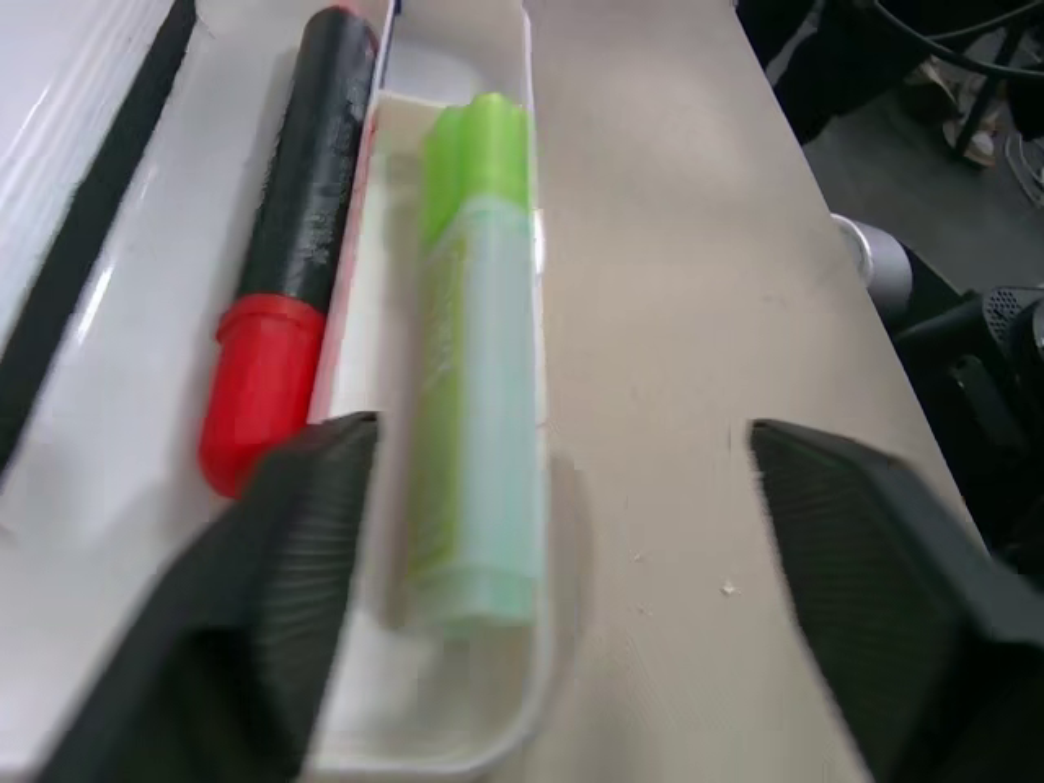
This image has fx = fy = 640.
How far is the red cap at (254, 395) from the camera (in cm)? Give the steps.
Real span ≈ 1.6 cm
Edge pixels: (211, 387), (309, 406)
Span in pixels = √((309 − 211)² + (406 − 387)²) = 100 px
Distance from the camera = focal length × real span ÷ span in pixels = 640 × 1.6 ÷ 100 = 10.2 cm
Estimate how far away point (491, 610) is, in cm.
9.3
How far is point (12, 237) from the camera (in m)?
0.108
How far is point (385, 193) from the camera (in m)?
0.146
